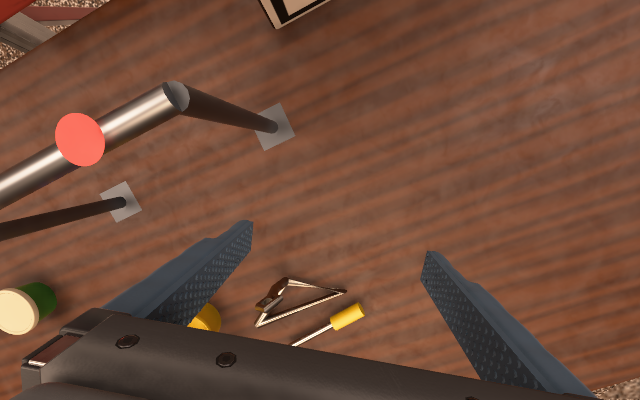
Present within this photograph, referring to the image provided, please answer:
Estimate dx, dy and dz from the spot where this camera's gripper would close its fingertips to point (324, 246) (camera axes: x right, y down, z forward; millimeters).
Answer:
(-4, 47, 293)

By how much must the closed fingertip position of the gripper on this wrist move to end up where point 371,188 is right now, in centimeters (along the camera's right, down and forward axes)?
(7.6, -5.8, 26.8)

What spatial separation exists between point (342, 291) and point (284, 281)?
0.108 metres

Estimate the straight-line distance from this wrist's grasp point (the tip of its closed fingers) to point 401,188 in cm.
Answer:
29.9

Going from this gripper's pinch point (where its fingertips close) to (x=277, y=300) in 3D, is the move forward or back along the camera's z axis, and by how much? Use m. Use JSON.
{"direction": "forward", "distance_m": 0.199}

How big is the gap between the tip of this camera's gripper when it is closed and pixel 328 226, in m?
0.286

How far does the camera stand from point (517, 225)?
0.467 m

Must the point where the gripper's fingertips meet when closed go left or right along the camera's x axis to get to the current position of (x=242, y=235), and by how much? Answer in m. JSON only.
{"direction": "left", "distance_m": 0.064}

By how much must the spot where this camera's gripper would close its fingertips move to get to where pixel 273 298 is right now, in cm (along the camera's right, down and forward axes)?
(-8.3, 11.2, 21.1)

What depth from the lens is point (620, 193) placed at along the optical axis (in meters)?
0.445

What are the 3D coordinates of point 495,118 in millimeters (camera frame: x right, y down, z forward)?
(281, -131, 437)

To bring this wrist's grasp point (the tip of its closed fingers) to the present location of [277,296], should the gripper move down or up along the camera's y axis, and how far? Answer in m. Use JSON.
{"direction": "down", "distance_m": 0.106}

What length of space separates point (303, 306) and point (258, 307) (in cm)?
12.7

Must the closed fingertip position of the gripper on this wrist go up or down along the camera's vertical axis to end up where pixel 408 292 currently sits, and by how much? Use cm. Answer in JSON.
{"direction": "down", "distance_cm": 13.3}

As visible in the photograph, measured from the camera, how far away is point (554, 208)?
45.7cm

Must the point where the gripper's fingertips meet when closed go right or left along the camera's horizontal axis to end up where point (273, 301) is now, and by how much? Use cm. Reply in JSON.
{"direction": "left", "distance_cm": 8.1}

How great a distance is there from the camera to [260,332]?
541mm

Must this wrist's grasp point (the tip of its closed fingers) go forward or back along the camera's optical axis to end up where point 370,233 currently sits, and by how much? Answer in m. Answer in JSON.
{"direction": "forward", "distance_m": 0.283}

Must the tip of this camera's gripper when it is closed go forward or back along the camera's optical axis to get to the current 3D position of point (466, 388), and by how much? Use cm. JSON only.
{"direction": "back", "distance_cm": 13.8}

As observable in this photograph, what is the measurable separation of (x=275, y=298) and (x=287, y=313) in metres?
0.127
